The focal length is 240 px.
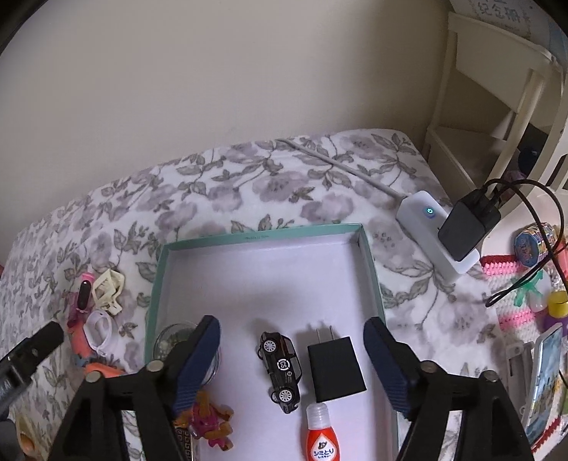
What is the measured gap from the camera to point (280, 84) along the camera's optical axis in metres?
0.348

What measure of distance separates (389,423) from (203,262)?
261 mm

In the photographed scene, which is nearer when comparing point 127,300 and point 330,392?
point 330,392

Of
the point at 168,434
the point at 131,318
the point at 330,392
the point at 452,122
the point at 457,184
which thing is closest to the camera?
the point at 168,434

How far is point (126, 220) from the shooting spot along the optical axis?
1.094ft

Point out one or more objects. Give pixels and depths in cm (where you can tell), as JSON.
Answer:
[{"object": "white power strip", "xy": [419, 210], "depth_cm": 24.7}, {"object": "pink crocheted mat", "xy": [514, 303]}, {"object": "black charger", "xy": [467, 230], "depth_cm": 17.2}, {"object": "bed", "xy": [247, 185], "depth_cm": 33.4}, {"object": "plain cream wall", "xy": [209, 62], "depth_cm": 30.2}]

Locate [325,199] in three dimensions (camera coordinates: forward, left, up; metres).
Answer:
(0.305, -0.054, 0.042)

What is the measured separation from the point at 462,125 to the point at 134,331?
0.705 meters

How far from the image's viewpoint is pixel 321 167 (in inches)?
13.59

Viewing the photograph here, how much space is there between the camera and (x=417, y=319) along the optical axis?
202mm

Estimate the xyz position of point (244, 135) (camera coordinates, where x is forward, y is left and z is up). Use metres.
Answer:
(0.410, 0.073, 0.178)

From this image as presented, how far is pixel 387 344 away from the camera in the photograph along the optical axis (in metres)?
0.076

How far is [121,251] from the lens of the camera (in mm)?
297

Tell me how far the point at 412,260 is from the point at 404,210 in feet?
0.201

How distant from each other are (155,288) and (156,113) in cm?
32.2

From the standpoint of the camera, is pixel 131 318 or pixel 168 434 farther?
pixel 131 318

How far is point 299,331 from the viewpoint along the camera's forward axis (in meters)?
0.210

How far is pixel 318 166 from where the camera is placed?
13.62 inches
